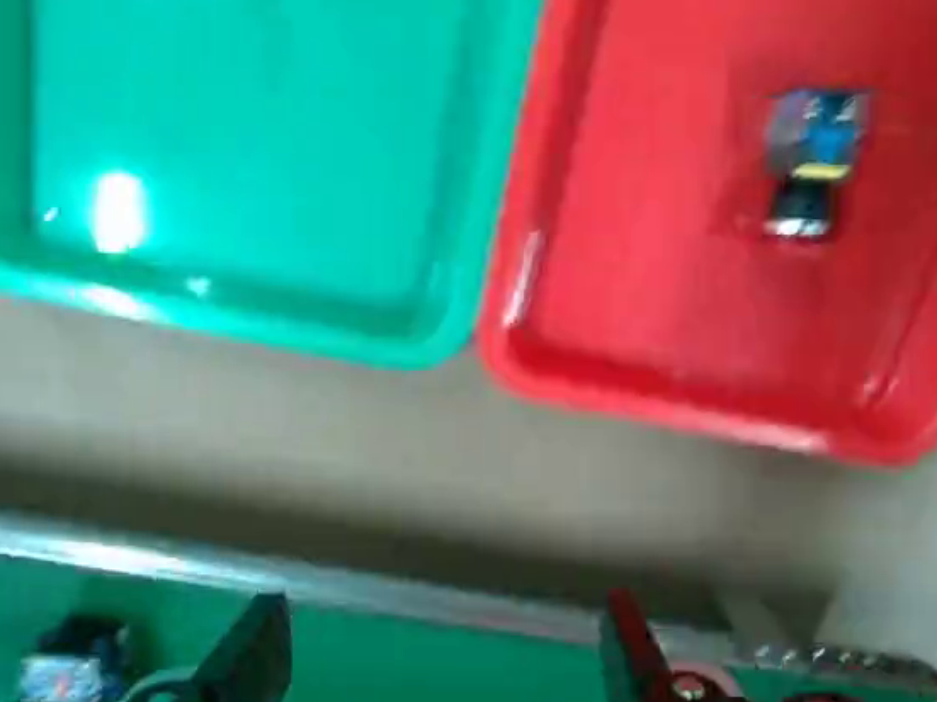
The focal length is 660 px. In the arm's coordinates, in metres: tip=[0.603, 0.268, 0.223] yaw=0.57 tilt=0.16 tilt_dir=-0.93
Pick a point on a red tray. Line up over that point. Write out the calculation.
Red tray: at (643, 301)
Spot straight below the gripper: (466, 367)
Gap right in the image ≈ 0.095 m
Gap up in the image ≈ 0.037 m
Image right, in the arm's axes = (cos(yaw), sin(yaw)) = (cos(0.57), sin(0.57)) = (0.842, 0.540)
Image up, in the arm's axes = (-sin(yaw), cos(yaw)) = (-0.540, 0.842)
Move = gap right × image right + gap up × image up = 0.095 × (0.842, 0.540) + 0.037 × (-0.540, 0.842) = (0.060, 0.082) m
Target = tip + move = (0.603, 0.268) + (0.060, 0.082) = (0.663, 0.350) m
Length of the move = √(0.060² + 0.082²) = 0.102 m
Lined up before moving (within 0.02 m)? 0.102 ≥ 0.02, so no
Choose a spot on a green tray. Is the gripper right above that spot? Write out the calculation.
Green tray: at (247, 150)
Spot straight below the gripper: (466, 367)
Gap right in the image ≈ -0.108 m
Gap up in the image ≈ 0.115 m
Image right, in the arm's axes = (cos(yaw), sin(yaw)) = (cos(0.57), sin(0.57)) = (0.842, 0.540)
Image up, in the arm's axes = (-sin(yaw), cos(yaw)) = (-0.540, 0.842)
Move = gap right × image right + gap up × image up = -0.108 × (0.842, 0.540) + 0.115 × (-0.540, 0.842) = (-0.153, 0.039) m
Target = tip + move = (0.603, 0.268) + (-0.153, 0.039) = (0.450, 0.307) m
Length of the move = √((-0.153)² + 0.039²) = 0.158 m
Lined up (within 0.02 m)? 0.158 ≥ 0.02, so no
